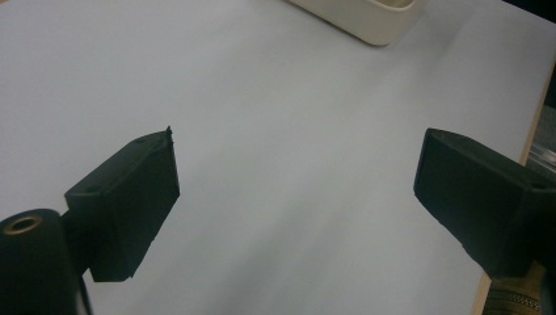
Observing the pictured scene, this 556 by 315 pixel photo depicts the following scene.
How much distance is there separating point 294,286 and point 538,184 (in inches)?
5.75

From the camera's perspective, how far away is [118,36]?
11.25 inches

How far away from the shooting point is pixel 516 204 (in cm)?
6.4

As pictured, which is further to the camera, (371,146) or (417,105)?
(417,105)

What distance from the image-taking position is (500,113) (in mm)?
279

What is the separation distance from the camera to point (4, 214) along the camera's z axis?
0.18 m

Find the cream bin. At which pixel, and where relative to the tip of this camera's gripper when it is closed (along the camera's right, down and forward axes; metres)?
(367, 16), offset (0.086, -0.138, 0.179)

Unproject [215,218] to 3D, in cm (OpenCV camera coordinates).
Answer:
(-4.3, 4.2, 19.7)

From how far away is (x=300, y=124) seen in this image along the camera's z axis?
0.25 meters

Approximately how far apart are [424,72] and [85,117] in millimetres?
325

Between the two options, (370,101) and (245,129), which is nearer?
(245,129)

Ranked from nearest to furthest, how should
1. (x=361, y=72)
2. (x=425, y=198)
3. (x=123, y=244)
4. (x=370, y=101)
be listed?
(x=123, y=244) < (x=425, y=198) < (x=370, y=101) < (x=361, y=72)

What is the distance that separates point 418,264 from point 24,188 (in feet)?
0.91

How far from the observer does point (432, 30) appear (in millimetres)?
342

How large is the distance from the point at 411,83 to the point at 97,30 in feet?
1.06

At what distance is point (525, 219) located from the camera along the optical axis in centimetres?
6.4

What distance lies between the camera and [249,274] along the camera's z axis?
0.18m

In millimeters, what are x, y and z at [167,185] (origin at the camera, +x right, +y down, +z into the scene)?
(-33, 8, 85)
